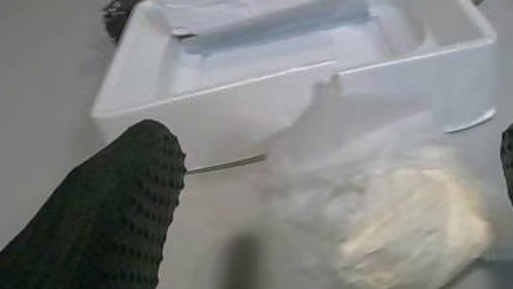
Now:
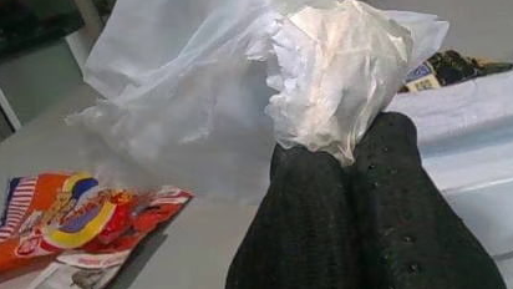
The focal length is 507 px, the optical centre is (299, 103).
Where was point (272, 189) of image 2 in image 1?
on the gripper
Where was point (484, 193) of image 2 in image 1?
[245, 90]
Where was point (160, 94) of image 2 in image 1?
out of view
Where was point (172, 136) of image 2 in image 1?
out of view
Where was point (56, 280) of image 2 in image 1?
out of view
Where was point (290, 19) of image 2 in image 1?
out of view
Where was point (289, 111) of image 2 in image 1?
out of view
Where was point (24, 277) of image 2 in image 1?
out of view
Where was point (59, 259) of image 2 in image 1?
out of view
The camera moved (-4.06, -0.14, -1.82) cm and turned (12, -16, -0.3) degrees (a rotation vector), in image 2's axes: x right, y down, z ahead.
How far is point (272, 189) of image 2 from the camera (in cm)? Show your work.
In image 1: it moves with the camera, so can't triangulate
Depth ≈ 8.0 cm
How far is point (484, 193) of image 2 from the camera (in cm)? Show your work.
In image 1: (245, 90)
Lens distortion: small
With the camera's turn undone = (245, 90) rotated by (-12, 16, 0.3) degrees = (388, 198)
Disparity in x = 388 - 484 = -96 px
Pixels from centre = 388 - 299 = 89 px
Depth = (focal length · move right - pixels from centre · move ahead) / disparity = (507 · (-4.06) - 89 · (-1.82)) / (-96) = (-2058.42 - (-161.98)) / (-96) = -1896.44 / (-96) = 19.8 cm
